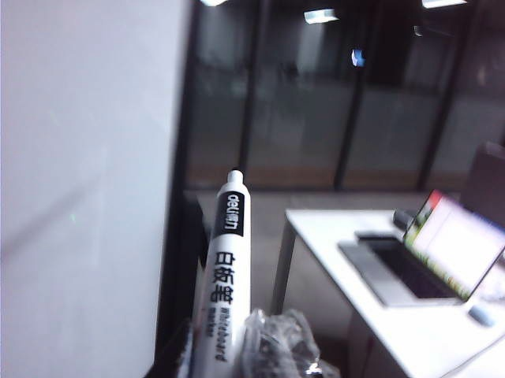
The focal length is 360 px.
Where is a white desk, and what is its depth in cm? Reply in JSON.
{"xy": [339, 252], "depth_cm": 115.4}
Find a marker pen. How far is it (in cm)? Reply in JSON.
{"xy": [225, 276], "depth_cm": 10.3}
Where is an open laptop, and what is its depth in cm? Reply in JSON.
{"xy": [426, 252], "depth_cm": 114.6}
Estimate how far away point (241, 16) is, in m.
2.71
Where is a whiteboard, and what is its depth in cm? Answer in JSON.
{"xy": [87, 181], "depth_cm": 32.9}
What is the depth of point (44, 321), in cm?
36.4
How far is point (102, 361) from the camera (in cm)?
40.5
